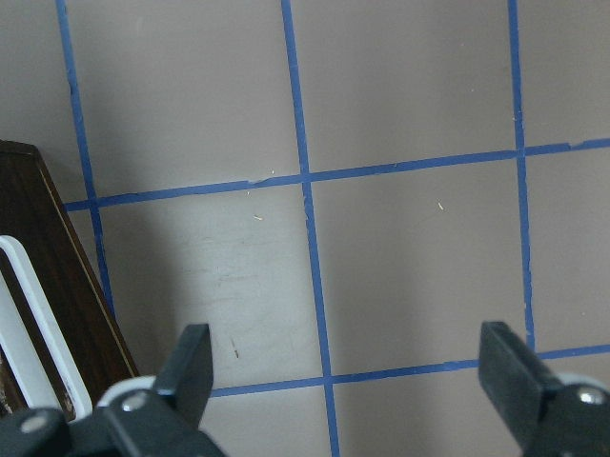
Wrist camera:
distance from camera to the point at x=21, y=16 = 0.47 metres
camera depth of the point at x=4, y=172 = 0.42 metres
the point at x=144, y=286 depth from viewpoint = 0.50 metres
the point at x=90, y=250 distance from viewpoint = 0.50 metres
closer: the point at x=122, y=407 or the point at x=210, y=35 = the point at x=122, y=407
depth to the point at x=488, y=129 = 0.48 metres
